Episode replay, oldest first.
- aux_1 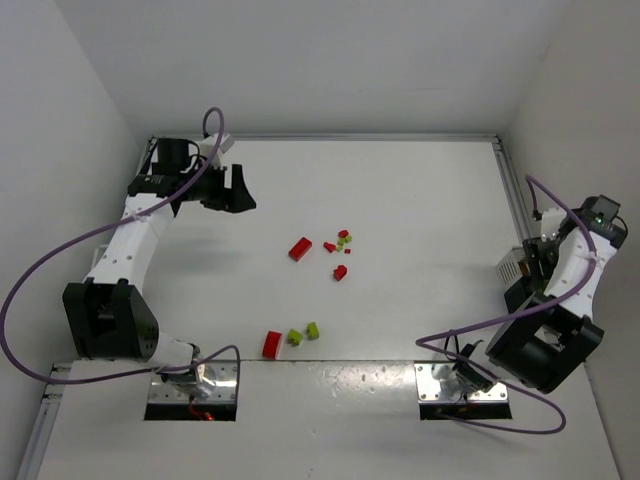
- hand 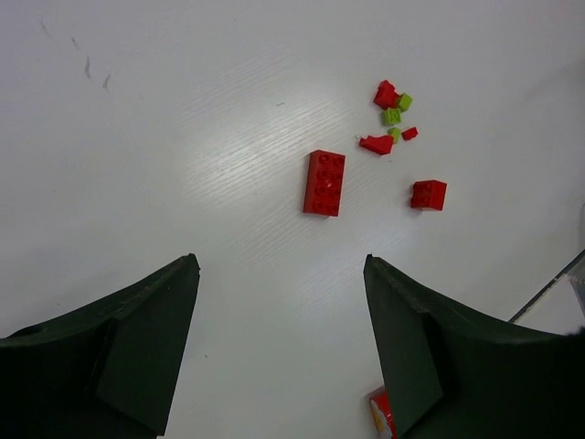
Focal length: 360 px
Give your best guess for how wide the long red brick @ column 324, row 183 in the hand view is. approximately 3.6 cm
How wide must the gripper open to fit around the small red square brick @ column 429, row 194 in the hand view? approximately 3.6 cm
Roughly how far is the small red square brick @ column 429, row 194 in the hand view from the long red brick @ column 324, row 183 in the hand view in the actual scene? approximately 12.3 cm
